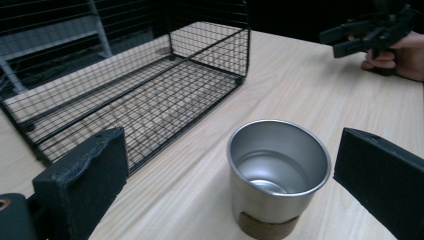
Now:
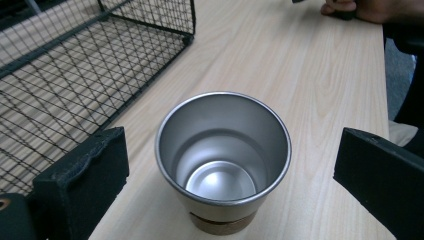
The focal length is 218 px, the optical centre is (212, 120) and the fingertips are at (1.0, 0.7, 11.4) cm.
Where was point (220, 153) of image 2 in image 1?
[267, 173]
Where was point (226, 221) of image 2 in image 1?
[271, 222]
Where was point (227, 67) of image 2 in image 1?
[272, 106]
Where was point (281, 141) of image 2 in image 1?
[322, 163]
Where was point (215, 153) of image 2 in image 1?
[263, 171]
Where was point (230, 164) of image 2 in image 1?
[273, 185]
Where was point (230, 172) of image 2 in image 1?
[273, 190]
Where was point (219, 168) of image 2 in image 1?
[264, 186]
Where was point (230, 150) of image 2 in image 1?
[275, 171]
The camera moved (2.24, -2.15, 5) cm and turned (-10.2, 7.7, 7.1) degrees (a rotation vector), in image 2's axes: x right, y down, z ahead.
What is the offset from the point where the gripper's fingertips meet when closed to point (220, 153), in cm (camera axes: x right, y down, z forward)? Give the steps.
Same point in image 1: (267, 173)
Lens distortion: small
With the camera's turn undone = (267, 173) rotated by (10.2, -7.7, -7.1) degrees = (239, 127)
Shift in y = 127 - 153 = -26 px
Pixels from centre = 127 - 120 = 7 px
Depth = (focal length × move down - pixels from centre × move ahead) / shift = (218 × (-2.15) - 7 × 5) / (-26) = (-468.7 - 35) / (-26) = -503.7 / (-26) = 19.4 cm
Right of the camera = (x - centre x) × depth / focal length = (220 - 212) × 19.4 / 218 = 0.7 cm
Down from the camera = (y - centre y) × depth / focal length = (153 - 120) × 19.4 / 218 = 2.9 cm
Offset = (right, down, depth) - fingertips = (0.7, 2.9, 19.4) - (1.0, 0.7, 11.4) = (-0.3, 2.2, 8.0) cm
Would the fingertips close on that exact spot? no
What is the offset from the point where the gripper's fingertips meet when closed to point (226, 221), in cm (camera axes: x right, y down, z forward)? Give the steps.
Same point in image 1: (271, 222)
Lens distortion: small
With the camera's turn undone = (271, 222) rotated by (10.2, -7.7, -7.1) degrees = (247, 170)
Shift in y = 170 - 221 = -51 px
Pixels from centre = 170 - 120 = 50 px
Depth = (focal length × move down - pixels from centre × move ahead) / shift = (218 × (-2.15) - 50 × 5) / (-51) = (-468.7 - 250) / (-51) = -718.7 / (-51) = 14.1 cm
Right of the camera = (x - centre x) × depth / focal length = (226 - 212) × 14.1 / 218 = 0.9 cm
Down from the camera = (y - centre y) × depth / focal length = (221 - 120) × 14.1 / 218 = 6.5 cm
Offset = (right, down, depth) - fingertips = (0.9, 6.5, 14.1) - (1.0, 0.7, 11.4) = (-0.1, 5.8, 2.7) cm
Would the fingertips close on that exact spot? no
